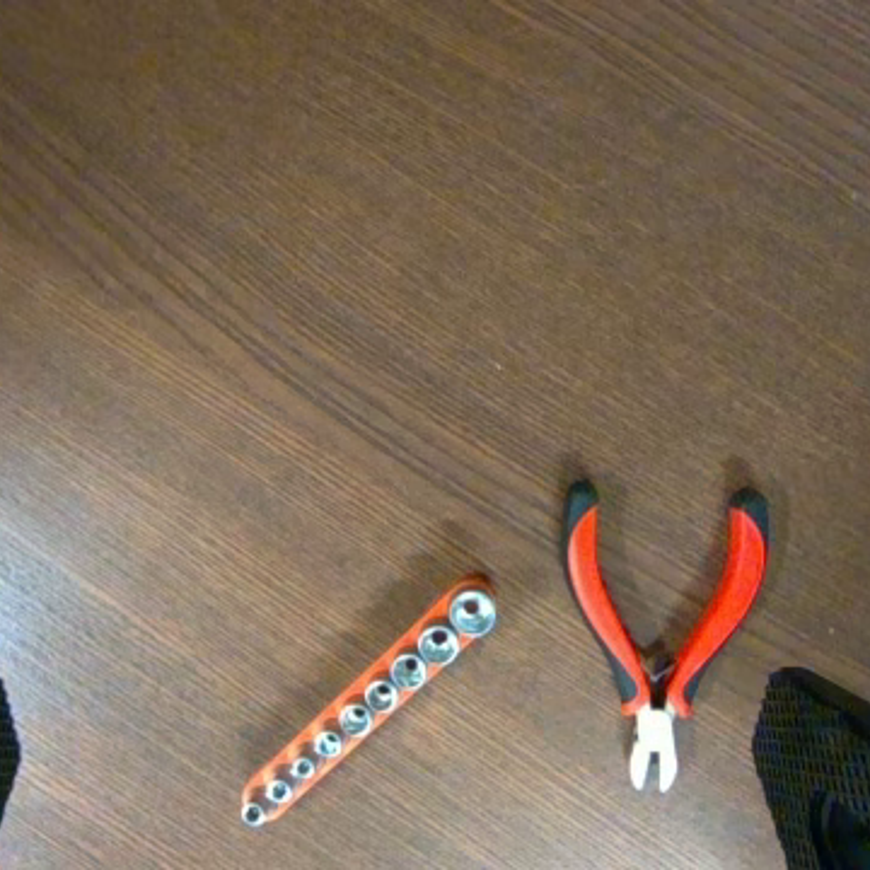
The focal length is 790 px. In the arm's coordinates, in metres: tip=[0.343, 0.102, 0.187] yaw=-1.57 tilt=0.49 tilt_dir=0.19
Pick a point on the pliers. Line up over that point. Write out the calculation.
Pliers: at (656, 699)
Where the gripper would land: (440, 543)
Error right in the image ~ 0.077 m
Error up in the image ~ -0.053 m
Image right, in the arm's axes = (cos(yaw), sin(yaw)) = (cos(-1.57), sin(-1.57)) = (0.001, -1.000)
Image up, in the arm's axes = (-sin(yaw), cos(yaw)) = (1.000, 0.001)
Move = error right * image right + error up * image up = 0.077 * (0.001, -1.000) + (-0.053) * (1.000, 0.001) = (-0.053, -0.077) m
New position = tip + move = (0.343, 0.102) + (-0.053, -0.077) = (0.290, 0.025) m
Length of the move = sqrt((-0.053)**2 + (-0.077)**2) = 0.093 m
Lined up to begin with (within 0.02 m)? 0.093 >= 0.02, so no
